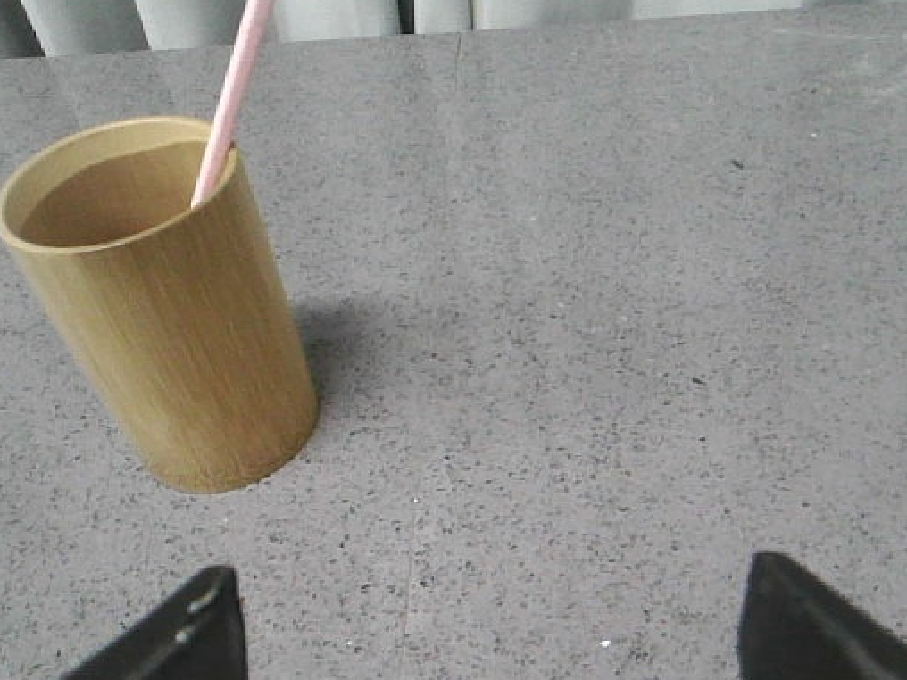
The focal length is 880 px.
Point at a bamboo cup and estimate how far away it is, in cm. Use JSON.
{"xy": [166, 306], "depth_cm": 29.0}
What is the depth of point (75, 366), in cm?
42.5
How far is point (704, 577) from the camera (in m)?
0.320
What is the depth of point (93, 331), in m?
0.294
